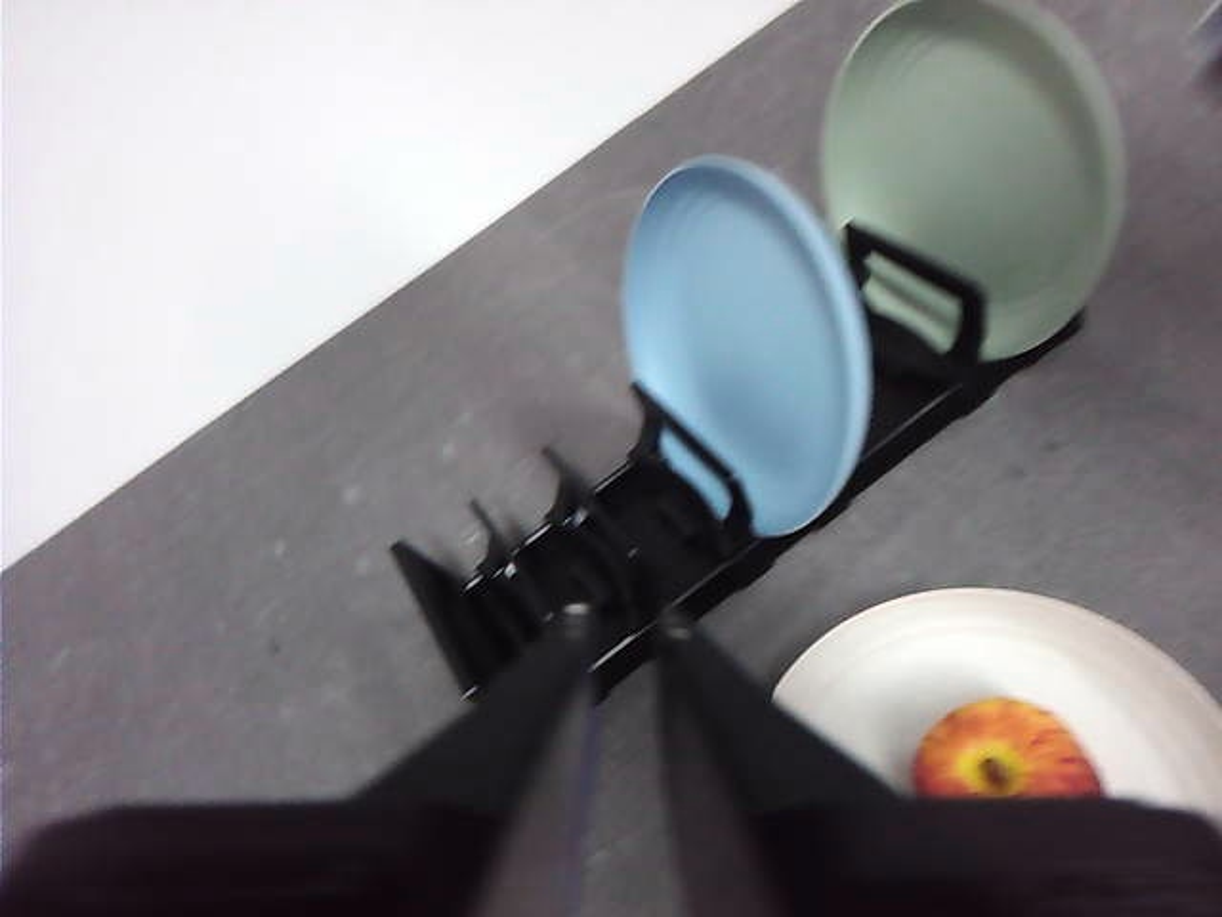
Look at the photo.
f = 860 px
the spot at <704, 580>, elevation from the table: 1.9 centimeters
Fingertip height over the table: 31.2 centimeters
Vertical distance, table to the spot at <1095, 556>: 0.0 centimeters
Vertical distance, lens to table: 42.4 centimeters
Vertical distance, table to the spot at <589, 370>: 0.0 centimeters
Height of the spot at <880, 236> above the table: 5.7 centimeters
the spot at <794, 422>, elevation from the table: 7.5 centimeters
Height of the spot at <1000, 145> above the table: 10.8 centimeters
